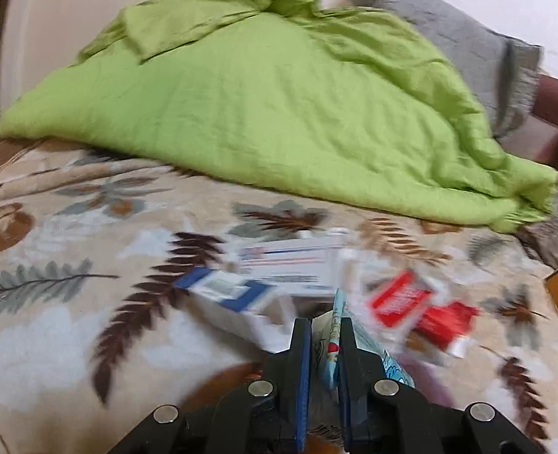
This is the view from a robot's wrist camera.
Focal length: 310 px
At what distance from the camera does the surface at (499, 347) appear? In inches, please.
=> Approximately 10.8 inches
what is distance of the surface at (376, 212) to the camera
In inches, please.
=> Approximately 20.5 inches
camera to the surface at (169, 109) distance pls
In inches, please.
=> Approximately 18.4 inches
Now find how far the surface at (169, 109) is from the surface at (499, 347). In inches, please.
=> Approximately 23.2 inches
